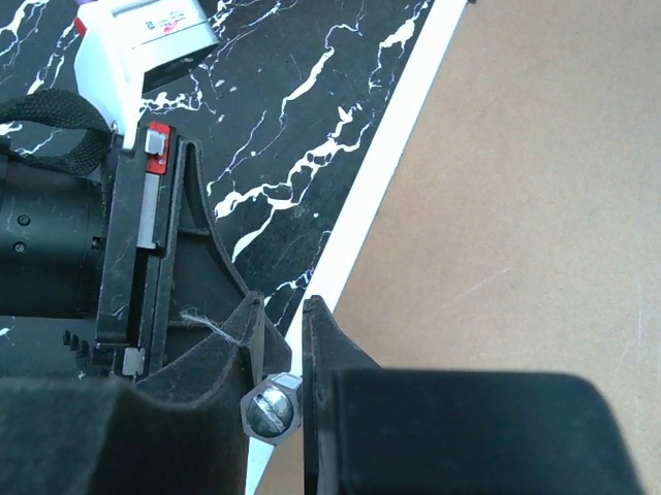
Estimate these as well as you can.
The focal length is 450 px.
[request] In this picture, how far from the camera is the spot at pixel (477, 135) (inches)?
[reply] ~10.1 in
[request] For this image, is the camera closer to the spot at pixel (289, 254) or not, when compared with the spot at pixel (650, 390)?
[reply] No
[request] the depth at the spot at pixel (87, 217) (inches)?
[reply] ~6.0 in
